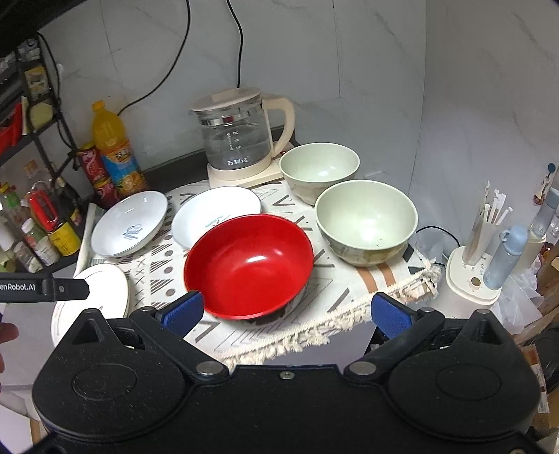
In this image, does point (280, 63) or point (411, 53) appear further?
point (411, 53)

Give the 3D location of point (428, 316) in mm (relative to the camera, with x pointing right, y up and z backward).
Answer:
(51, -31, -81)

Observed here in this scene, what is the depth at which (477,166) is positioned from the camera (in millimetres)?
716

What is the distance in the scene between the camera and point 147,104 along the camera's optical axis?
1.739ft

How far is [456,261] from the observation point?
2.184 ft

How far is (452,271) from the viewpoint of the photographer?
2.114ft

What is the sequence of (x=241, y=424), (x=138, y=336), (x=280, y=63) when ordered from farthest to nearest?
1. (x=280, y=63)
2. (x=138, y=336)
3. (x=241, y=424)

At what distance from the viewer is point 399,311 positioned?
0.336ft

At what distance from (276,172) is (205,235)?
0.261 meters

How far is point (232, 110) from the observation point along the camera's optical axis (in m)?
0.457

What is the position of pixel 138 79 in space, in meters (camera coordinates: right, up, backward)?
(-0.359, 0.365, -0.478)

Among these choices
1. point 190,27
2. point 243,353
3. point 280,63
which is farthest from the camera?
point 280,63

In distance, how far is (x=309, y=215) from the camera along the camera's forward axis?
48.3 cm

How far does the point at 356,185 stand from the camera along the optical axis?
0.423 m

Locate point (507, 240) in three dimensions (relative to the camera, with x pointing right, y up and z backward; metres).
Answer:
(0.549, -0.027, -0.474)

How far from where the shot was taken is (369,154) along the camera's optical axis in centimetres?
91.0

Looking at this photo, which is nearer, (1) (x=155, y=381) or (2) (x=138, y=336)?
(1) (x=155, y=381)

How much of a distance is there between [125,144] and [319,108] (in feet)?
1.812

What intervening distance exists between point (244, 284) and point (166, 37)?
1.907 feet

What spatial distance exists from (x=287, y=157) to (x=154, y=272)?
34.1cm

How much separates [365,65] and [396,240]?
0.606 metres

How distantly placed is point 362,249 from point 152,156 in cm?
59.6

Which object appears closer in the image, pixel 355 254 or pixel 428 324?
pixel 428 324
